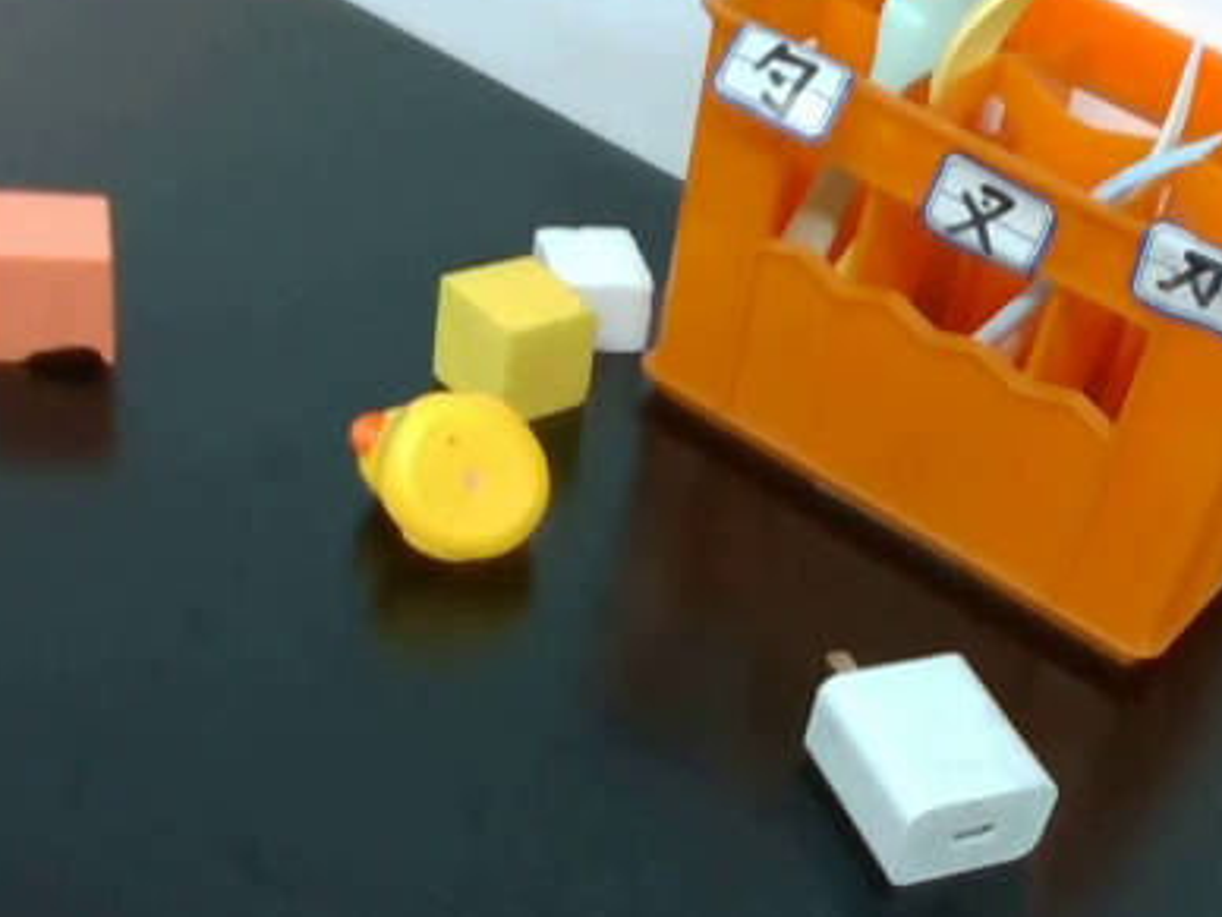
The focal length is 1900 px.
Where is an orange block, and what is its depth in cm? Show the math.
Location: (39, 241)
Opposite edges: (45, 193), (45, 351)
Span in the image = 351 − 193 = 158 px
True span ≈ 4.6 cm
Depth = focal length × true span / span in the image = 1900 × 4.6 / 158 = 55.3 cm
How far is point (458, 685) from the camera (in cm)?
49.5
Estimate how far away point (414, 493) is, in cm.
51.9
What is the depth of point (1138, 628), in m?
0.565
